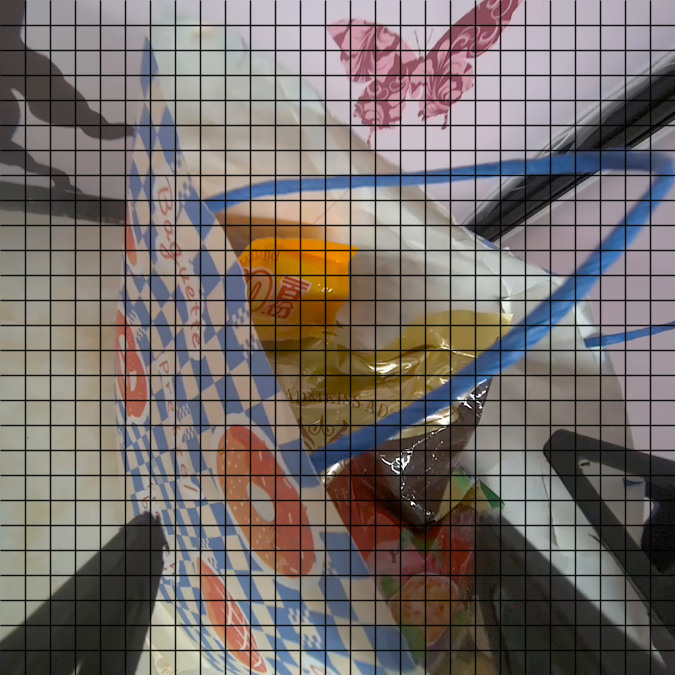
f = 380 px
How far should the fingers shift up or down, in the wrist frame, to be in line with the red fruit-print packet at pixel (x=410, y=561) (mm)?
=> 100 mm down
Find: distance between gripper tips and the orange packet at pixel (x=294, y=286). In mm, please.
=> 149 mm
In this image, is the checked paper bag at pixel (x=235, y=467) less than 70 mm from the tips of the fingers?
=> yes
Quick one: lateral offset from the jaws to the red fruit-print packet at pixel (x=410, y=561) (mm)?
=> 51 mm to the right
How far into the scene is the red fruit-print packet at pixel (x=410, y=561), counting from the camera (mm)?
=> 192 mm
